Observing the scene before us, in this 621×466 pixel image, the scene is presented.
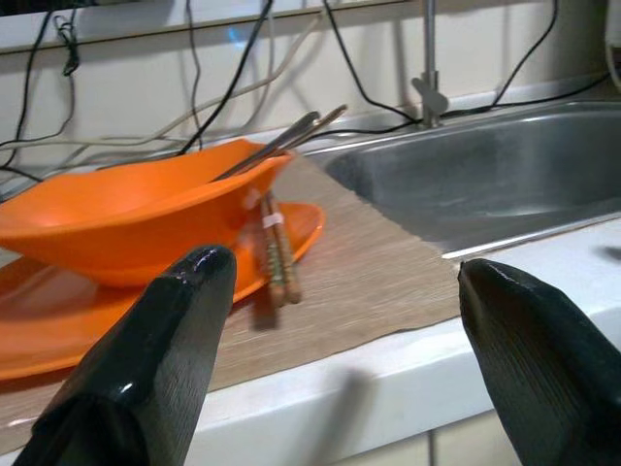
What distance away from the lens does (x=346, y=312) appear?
0.183 m

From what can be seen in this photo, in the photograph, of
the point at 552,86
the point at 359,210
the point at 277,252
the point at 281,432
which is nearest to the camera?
the point at 281,432

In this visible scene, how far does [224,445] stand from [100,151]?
22.19 inches

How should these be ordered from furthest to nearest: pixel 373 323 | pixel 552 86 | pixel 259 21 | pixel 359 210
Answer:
pixel 552 86, pixel 259 21, pixel 359 210, pixel 373 323

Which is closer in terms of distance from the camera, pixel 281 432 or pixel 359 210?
pixel 281 432

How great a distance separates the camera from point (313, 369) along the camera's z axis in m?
0.156

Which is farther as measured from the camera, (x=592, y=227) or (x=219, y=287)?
(x=592, y=227)

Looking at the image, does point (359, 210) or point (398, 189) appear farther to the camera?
point (398, 189)

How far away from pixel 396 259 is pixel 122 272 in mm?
149

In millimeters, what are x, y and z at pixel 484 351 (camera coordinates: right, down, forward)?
(39, 27, 89)

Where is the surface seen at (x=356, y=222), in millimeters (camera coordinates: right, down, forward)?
(30, -7, 282)

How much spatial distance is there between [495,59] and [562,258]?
631mm

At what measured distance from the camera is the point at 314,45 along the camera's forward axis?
2.035ft

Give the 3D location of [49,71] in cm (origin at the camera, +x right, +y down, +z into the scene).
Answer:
(-36.6, -22.5, 54.4)

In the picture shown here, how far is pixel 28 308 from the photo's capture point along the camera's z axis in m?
0.229

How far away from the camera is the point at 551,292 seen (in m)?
0.074

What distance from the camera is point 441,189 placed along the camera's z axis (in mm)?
640

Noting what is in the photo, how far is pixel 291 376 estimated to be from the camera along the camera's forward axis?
154 millimetres

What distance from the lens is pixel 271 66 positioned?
61.1cm

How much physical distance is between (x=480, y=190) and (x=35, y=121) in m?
0.686

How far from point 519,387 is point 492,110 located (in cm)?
74.3

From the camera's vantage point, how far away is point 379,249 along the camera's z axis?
0.775ft

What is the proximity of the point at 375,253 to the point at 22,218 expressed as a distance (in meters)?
0.226
